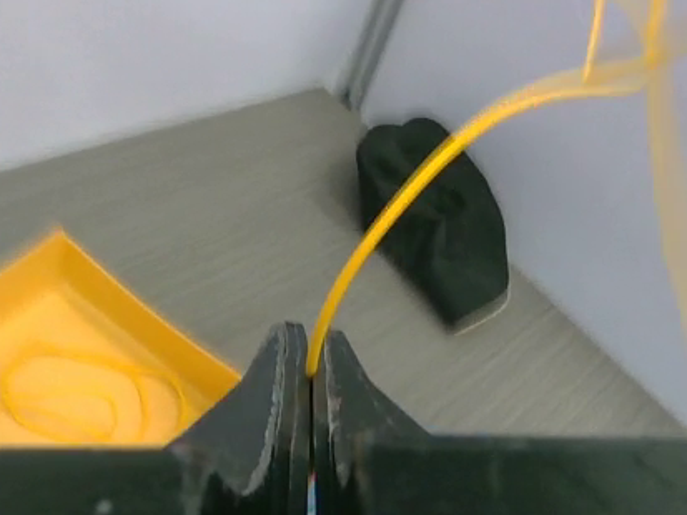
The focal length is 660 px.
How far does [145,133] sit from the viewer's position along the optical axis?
0.693 meters

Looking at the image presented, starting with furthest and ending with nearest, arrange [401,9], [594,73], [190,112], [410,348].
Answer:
[401,9]
[190,112]
[594,73]
[410,348]

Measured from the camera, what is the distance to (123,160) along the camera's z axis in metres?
0.656

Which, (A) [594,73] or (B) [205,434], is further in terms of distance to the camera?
(A) [594,73]

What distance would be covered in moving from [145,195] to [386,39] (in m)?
0.375

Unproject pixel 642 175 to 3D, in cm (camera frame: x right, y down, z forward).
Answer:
(29.5, -8.1, 65.1)

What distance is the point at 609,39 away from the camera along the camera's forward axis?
2.067ft

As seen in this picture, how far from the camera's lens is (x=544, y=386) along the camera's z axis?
633 mm

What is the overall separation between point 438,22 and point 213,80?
0.269 metres

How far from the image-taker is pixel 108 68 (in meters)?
0.604

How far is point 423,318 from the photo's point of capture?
2.108 ft

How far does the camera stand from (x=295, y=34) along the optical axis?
74.4cm

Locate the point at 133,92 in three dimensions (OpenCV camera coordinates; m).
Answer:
(-0.210, -0.165, 0.645)

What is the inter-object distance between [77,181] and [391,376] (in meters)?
0.350

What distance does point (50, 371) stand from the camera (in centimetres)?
48.8

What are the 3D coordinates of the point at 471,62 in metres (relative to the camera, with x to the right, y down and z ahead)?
(0.145, -0.223, 0.748)

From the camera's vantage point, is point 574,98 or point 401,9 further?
point 401,9

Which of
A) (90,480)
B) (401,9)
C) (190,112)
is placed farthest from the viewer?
(401,9)

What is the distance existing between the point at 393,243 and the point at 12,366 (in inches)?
14.48

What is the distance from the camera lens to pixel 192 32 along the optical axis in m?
0.641

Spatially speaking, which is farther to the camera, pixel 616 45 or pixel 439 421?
pixel 616 45

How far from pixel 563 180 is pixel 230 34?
1.273ft

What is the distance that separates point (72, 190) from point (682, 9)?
1.891 ft
